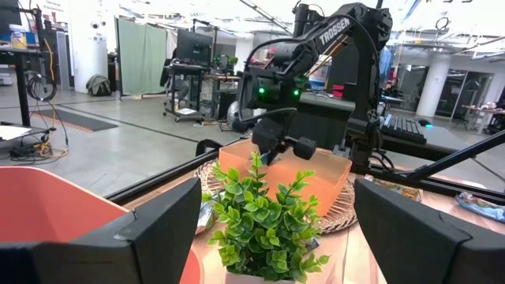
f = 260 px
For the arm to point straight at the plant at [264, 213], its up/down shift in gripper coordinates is 8 cm down.
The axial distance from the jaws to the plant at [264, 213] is 9 cm.
